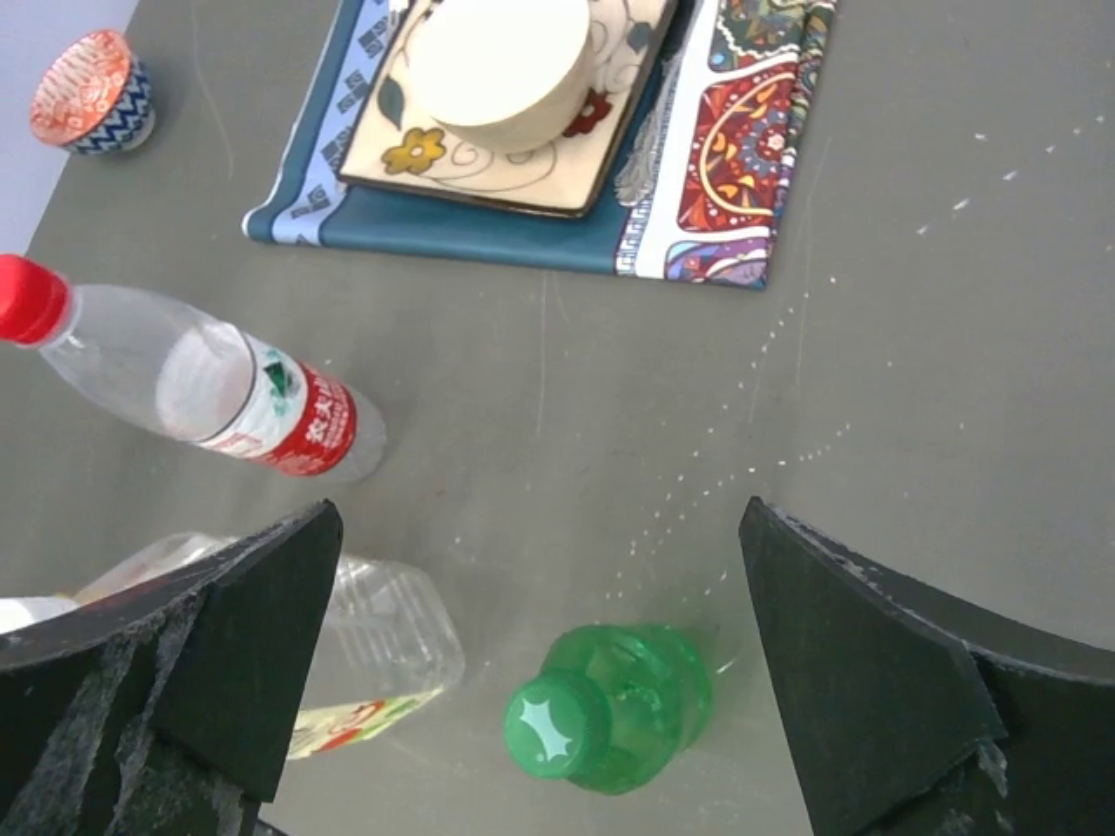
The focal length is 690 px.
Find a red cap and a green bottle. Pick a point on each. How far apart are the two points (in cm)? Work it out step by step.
Red cap: pixel (32, 291), depth: about 25.0 cm
Green bottle: pixel (617, 701), depth: about 22.8 cm
Difference across the image: about 25.7 cm
Depth difference = 25.0 - 22.8 = 2.2 cm
Distance = sqrt(difference across the image^2 + depth difference^2) = sqrt(25.7^2 + 2.2^2) = 25.8 cm
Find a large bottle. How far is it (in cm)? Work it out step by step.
Position in the image: (180, 373)
Opposite edges: (165, 434), (204, 315)
Size in the image = sqrt((204 - 165)^2 + (434 - 315)^2) = 125 px
Actual size: about 5.8 cm
Distance from the camera = focal length * actual size / size in the image = 690 * 5.8 / 125 = 32.0 cm
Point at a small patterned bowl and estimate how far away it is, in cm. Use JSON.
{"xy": [91, 105], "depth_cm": 61.7}
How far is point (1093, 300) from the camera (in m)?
0.33
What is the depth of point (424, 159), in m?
0.48
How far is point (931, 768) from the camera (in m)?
0.08
